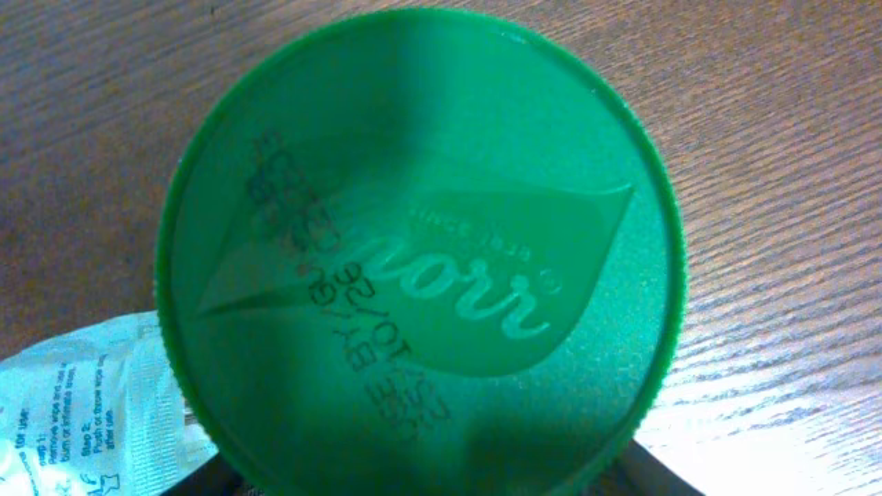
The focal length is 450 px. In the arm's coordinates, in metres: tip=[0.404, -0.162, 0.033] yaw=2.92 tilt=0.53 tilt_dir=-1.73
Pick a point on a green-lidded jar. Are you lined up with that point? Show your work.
Green-lidded jar: pixel (421, 262)
Where the gripper would land: (435, 411)
Error right in the picture ≈ -0.001 m
Error up in the picture ≈ 0.029 m
Picture right, in the arm's axes = (cos(yaw), sin(yaw)) = (cos(2.92), sin(2.92)) = (-0.976, 0.220)
Picture up, in the arm's axes = (-sin(yaw), cos(yaw)) = (-0.220, -0.976)
Move = error right * picture right + error up * picture up = -0.001 * (-0.976, 0.220) + 0.029 * (-0.220, -0.976) = (-0.005, -0.029) m
Goal = tip + move = (0.404, -0.162) + (-0.005, -0.029) = (0.399, -0.191) m
Distance to move = sqrt((-0.005)^2 + (-0.029)^2) = 0.029 m
Lined up (within 0.02 m)? 0.029 >= 0.02, so no
